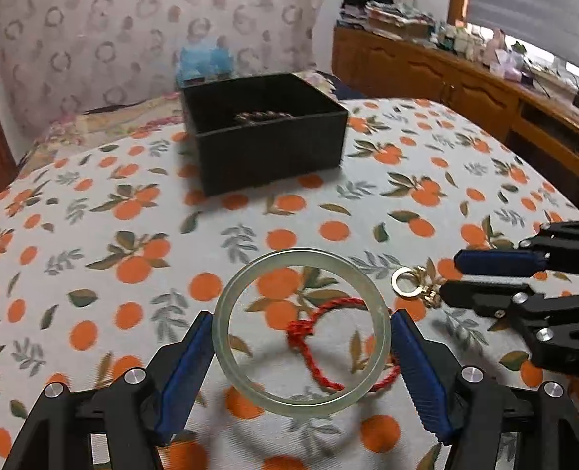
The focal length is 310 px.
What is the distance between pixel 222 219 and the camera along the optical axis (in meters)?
0.223

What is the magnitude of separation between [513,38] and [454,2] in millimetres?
479

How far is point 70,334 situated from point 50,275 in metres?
0.061

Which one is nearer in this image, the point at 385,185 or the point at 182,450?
the point at 182,450

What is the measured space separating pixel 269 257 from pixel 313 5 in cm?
226.6

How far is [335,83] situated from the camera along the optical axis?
1.344m

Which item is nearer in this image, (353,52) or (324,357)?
(324,357)

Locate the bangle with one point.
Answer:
[249,390]

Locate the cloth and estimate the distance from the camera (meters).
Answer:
[478,157], 0.315 meters

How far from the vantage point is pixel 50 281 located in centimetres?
17.4

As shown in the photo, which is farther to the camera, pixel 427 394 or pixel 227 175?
pixel 227 175

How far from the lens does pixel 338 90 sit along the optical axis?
1.293 meters

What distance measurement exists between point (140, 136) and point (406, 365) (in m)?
0.350

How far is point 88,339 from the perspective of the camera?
0.148 metres

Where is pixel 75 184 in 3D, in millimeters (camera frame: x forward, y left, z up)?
(257, 224, 53)

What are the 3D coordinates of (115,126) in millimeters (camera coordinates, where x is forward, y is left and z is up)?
(1051, 720, 445)

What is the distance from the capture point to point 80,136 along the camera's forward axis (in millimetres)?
972

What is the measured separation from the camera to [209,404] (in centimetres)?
13.1

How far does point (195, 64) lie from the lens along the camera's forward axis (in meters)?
1.703
